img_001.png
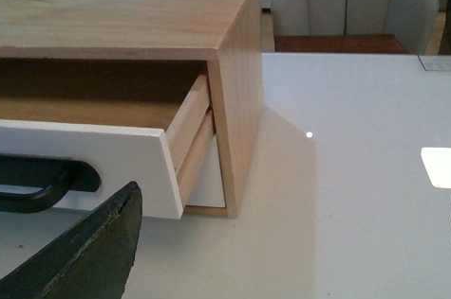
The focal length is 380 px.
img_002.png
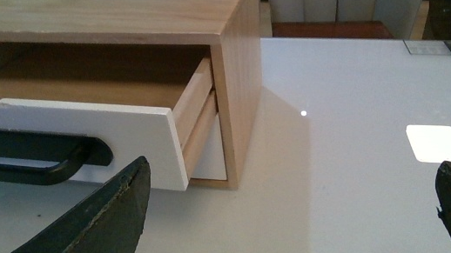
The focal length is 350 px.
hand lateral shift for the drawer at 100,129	Left: 131 mm
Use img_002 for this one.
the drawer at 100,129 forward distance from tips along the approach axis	134 mm
